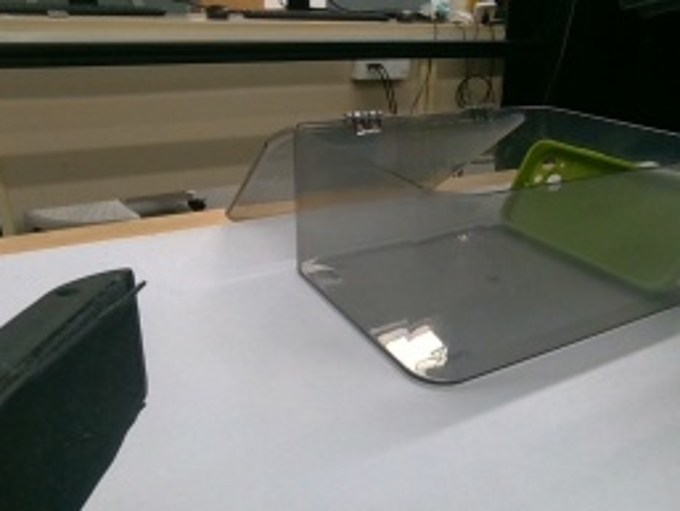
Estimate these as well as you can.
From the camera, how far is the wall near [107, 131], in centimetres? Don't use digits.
one hundred thirty-six centimetres
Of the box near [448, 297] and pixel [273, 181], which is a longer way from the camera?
pixel [273, 181]
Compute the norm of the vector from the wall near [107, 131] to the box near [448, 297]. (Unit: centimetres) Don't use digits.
one hundred twenty-nine centimetres
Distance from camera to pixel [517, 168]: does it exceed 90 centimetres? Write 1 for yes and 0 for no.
0
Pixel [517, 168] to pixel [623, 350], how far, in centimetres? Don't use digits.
twenty-one centimetres
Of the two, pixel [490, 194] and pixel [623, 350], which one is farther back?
pixel [623, 350]
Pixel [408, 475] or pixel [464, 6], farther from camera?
pixel [464, 6]
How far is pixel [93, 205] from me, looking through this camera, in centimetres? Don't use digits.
one hundred forty-one centimetres
